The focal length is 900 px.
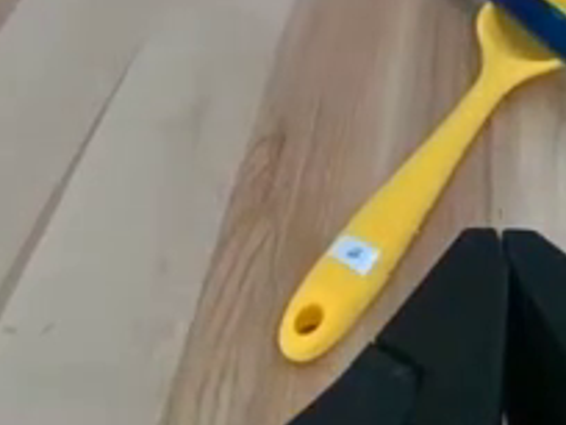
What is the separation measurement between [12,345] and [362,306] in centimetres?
8.5

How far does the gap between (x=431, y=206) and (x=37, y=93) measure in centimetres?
12.4

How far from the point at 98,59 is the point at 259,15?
61 mm

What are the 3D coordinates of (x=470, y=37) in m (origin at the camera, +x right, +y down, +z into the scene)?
(0.072, -0.067, 0.335)

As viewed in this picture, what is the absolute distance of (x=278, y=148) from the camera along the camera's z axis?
11.14 inches

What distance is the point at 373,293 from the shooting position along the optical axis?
0.245 m

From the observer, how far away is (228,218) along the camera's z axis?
262 mm

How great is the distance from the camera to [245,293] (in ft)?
0.804

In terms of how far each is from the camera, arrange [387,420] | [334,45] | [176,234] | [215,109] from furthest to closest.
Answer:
[334,45], [215,109], [176,234], [387,420]

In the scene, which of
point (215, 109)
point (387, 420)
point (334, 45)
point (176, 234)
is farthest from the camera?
point (334, 45)

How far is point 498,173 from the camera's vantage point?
28.7 cm

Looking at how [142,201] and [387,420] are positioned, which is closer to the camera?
[387,420]

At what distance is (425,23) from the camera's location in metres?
0.339

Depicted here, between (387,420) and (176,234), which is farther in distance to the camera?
(176,234)

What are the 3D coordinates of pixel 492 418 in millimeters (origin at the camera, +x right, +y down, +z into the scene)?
(15, 15, 65)

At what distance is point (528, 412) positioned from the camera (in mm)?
88

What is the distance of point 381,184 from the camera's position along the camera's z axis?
0.912 ft

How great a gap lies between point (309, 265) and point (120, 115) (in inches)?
3.06

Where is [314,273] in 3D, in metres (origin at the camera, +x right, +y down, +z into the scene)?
(0.009, 0.015, 0.241)

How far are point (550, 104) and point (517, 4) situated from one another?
41 millimetres

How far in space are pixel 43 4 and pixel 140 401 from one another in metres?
0.156

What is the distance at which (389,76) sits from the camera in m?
0.313
